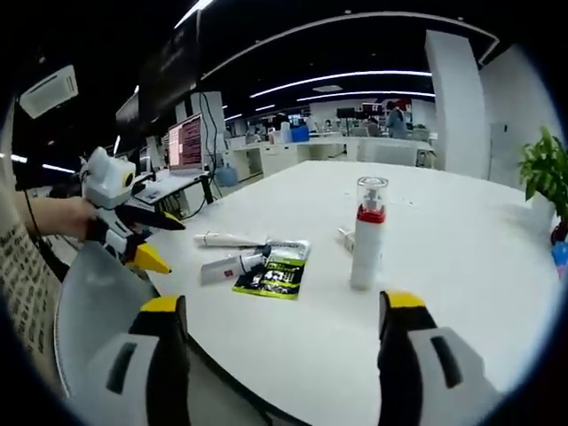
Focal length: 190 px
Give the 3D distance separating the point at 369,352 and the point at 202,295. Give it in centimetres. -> ~27.7 cm
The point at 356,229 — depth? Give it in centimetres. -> ~23.1 cm
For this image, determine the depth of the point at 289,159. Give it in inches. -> ~112.8 in
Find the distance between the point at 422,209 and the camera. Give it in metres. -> ~0.438 m
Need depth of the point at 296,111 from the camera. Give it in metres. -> ~5.047 m
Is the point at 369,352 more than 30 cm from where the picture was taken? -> No
